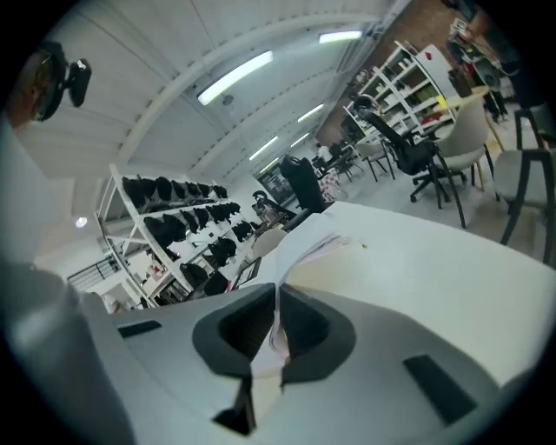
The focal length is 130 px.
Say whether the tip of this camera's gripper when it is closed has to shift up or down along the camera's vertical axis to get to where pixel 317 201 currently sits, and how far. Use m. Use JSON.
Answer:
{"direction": "up", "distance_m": 0.201}

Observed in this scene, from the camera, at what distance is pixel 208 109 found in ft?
5.64

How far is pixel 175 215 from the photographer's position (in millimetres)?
975

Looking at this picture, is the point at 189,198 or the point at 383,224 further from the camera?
the point at 189,198

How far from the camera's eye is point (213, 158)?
292.0 cm

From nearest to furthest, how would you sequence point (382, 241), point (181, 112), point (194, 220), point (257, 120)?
point (382, 241) < point (194, 220) < point (181, 112) < point (257, 120)

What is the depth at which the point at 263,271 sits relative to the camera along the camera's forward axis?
0.39m

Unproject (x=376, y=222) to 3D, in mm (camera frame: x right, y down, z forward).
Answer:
(191, 5, 218)

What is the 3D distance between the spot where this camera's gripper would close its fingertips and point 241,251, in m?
1.62

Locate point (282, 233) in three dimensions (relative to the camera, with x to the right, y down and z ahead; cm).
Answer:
(3.1, 7.7, 76.4)

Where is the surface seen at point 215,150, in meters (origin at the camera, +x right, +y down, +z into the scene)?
(-1.526, -1.699, 2.814)

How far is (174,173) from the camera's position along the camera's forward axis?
7.184ft

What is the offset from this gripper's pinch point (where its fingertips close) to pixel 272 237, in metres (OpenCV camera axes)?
(-0.024, 0.053, 0.682)

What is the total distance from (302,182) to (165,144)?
2418 millimetres

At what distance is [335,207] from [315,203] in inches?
24.31

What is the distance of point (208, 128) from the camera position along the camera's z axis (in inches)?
83.67

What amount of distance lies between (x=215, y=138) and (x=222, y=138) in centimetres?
20.4

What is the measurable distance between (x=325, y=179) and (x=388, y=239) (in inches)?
90.75

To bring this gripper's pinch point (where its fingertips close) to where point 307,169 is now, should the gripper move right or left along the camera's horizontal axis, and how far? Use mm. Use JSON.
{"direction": "right", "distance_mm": 224}

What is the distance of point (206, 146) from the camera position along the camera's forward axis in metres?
2.58

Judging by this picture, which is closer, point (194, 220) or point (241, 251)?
point (194, 220)

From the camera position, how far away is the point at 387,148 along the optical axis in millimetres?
1523

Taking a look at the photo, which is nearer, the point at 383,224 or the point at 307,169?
the point at 383,224

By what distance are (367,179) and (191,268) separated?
3246mm

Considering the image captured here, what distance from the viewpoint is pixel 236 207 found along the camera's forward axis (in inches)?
91.58

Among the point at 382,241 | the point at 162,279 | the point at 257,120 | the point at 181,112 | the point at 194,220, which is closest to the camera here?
the point at 382,241

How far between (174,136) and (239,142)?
1.97m
